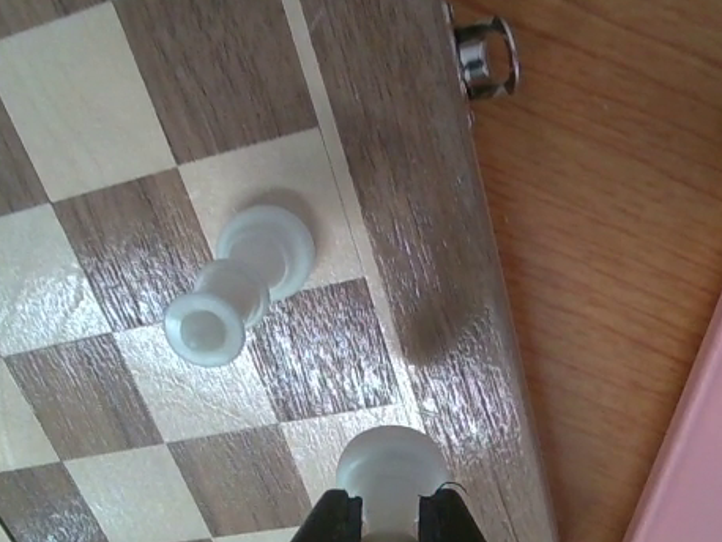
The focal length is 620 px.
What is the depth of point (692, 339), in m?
0.15
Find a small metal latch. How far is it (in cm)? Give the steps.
Position in the image: (472, 38)
Endpoints: (480, 22), (494, 96)
Size in the image = sqrt((494 - 480)^2 + (96 - 22)^2) = 75 px
Actual size ≈ 1.4 cm
Distance from the camera = focal length * actual size / size in the image = 620 * 1.4 / 75 = 11.6 cm
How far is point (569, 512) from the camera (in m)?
0.17
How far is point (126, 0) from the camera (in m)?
0.11
